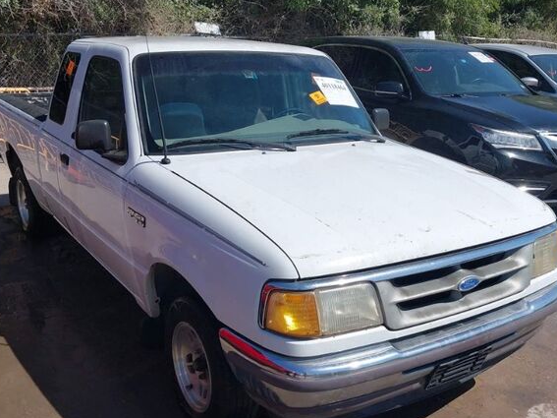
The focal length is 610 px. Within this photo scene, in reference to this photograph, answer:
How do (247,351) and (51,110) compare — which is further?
(51,110)

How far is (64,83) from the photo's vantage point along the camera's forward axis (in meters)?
4.81

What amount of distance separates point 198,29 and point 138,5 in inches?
136

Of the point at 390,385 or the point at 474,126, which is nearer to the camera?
the point at 390,385

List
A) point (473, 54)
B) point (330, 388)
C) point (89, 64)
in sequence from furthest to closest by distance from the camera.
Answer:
point (473, 54) > point (89, 64) > point (330, 388)

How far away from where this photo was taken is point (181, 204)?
2983mm

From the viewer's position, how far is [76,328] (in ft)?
14.5

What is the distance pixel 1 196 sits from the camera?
7869mm

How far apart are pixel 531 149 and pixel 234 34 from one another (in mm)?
9856

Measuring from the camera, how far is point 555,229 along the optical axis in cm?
327

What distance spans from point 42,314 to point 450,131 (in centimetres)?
419

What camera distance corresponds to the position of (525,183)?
594 centimetres

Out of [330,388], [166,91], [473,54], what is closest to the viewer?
[330,388]

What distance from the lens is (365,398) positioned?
2.58 meters

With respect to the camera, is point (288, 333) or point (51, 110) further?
point (51, 110)

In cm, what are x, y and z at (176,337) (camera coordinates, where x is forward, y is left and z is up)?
(328, 54, -69)

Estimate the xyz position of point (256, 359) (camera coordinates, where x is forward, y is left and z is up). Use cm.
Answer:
(251, 9, -62)

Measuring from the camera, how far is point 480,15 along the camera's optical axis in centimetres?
1714

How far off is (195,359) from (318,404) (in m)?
0.90

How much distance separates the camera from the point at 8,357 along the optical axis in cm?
404

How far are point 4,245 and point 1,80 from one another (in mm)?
5503

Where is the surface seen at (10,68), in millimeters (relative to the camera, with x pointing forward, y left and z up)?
(10565, 4450, 2331)

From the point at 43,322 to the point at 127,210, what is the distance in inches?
61.0
